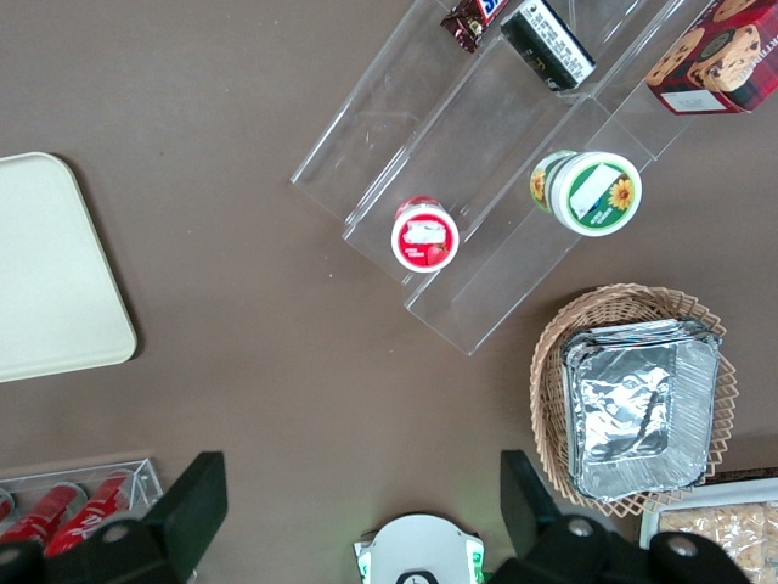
Distance and direction, both horizontal and vertical, from the gripper's aim to the red plaid cookie box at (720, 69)? Roughly is fine. Answer in a sentence.
Answer: The lateral and vertical move bringing the gripper in line with the red plaid cookie box is 21 centimeters to the right and 17 centimeters up.
Moving forward 30 centimeters along where it's aimed, does the hand stay short of the red plaid cookie box? Write 1 for yes and 0 for no.
Answer: 0
